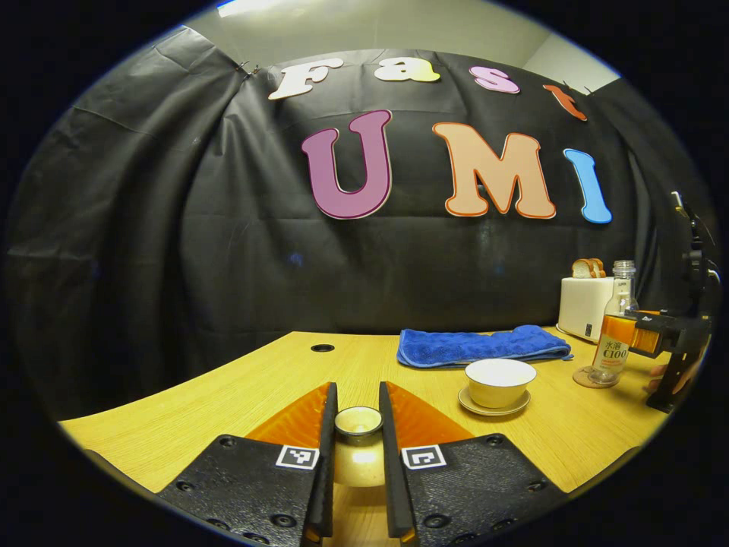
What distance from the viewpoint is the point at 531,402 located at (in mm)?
210

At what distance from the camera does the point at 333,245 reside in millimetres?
643

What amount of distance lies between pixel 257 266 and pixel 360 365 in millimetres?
423

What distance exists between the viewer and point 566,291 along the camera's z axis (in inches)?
18.76

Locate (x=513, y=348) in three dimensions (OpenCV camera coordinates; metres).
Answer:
(0.259, 0.145, 0.345)

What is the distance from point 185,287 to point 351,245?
468 millimetres

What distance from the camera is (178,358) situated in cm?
48.4

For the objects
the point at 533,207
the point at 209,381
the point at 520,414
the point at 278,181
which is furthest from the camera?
the point at 278,181

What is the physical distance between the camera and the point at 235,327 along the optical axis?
1.961 ft

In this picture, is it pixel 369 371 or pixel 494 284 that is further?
pixel 494 284

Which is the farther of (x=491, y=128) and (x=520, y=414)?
(x=491, y=128)

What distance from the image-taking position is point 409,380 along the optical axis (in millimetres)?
341

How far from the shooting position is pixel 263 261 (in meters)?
0.639

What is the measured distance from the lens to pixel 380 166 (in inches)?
19.74

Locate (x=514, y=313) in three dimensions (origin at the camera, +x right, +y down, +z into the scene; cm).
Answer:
(40.5, 12.0, 55.9)

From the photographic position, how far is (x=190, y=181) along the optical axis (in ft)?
1.650

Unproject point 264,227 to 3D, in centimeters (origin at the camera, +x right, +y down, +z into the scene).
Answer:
(-28.4, -15.0, 64.0)

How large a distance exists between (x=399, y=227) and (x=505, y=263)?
0.293 metres

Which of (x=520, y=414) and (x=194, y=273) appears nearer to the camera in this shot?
(x=520, y=414)

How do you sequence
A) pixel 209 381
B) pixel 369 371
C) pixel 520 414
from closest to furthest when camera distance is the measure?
1. pixel 520 414
2. pixel 209 381
3. pixel 369 371

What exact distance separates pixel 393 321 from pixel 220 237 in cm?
53.9

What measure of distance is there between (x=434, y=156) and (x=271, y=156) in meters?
0.483

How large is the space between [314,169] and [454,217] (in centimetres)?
40.5
